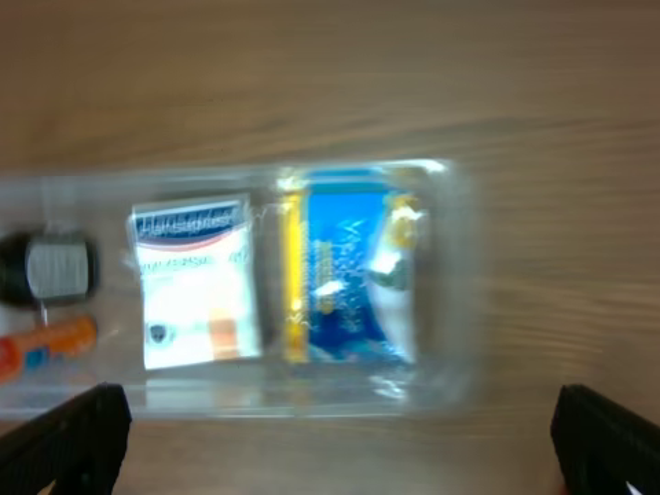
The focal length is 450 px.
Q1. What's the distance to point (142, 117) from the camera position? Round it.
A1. Approximately 34 centimeters.

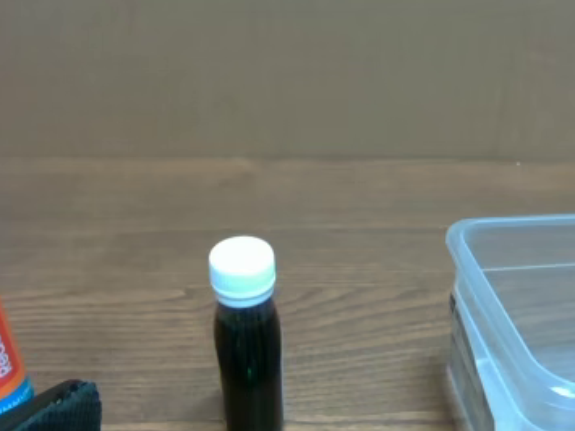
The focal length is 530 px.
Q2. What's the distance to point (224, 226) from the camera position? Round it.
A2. Approximately 49 centimeters.

